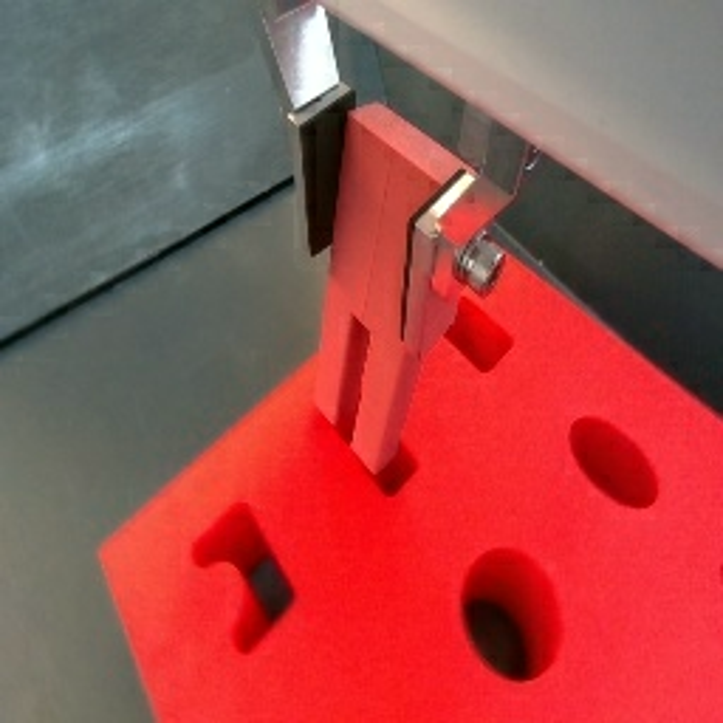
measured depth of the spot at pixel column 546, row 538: 17.3 cm
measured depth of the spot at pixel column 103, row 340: 30.6 cm
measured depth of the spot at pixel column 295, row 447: 19.9 cm
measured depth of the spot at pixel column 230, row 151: 35.7 cm
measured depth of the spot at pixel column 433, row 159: 12.6 cm
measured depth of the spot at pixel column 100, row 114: 32.5 cm
